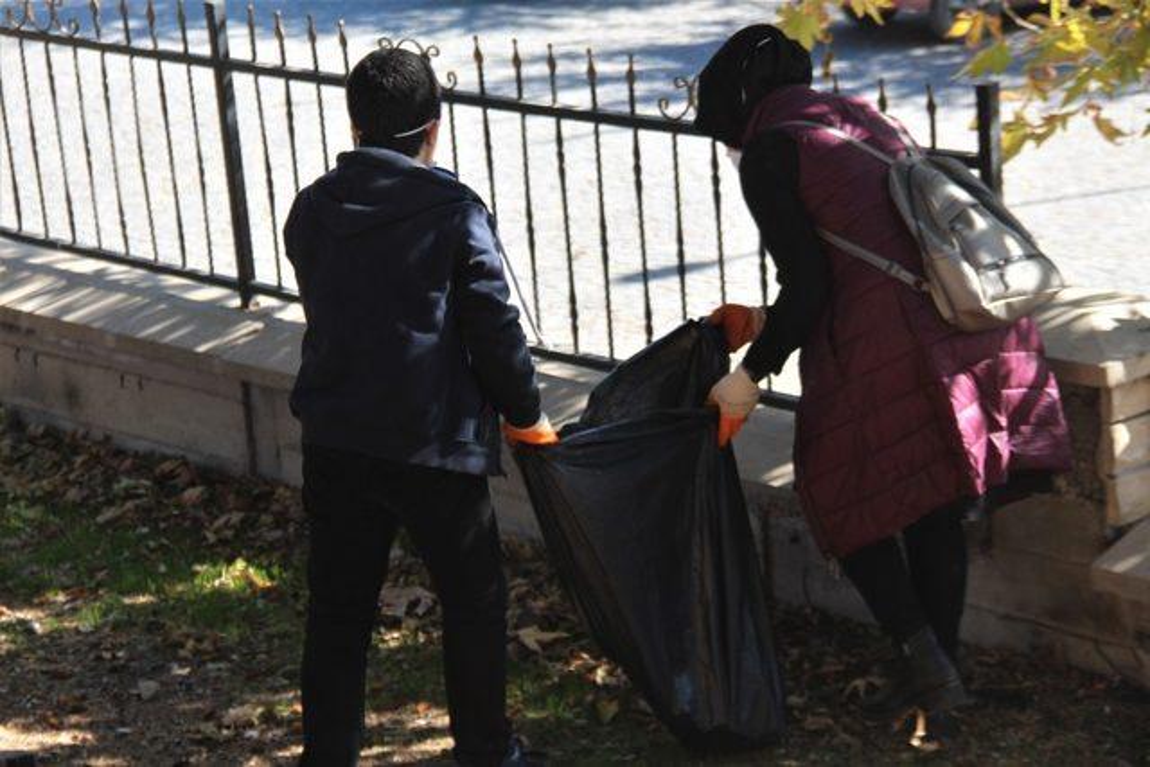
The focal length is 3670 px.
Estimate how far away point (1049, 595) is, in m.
8.143
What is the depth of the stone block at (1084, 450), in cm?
793.7
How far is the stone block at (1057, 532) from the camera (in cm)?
803.7
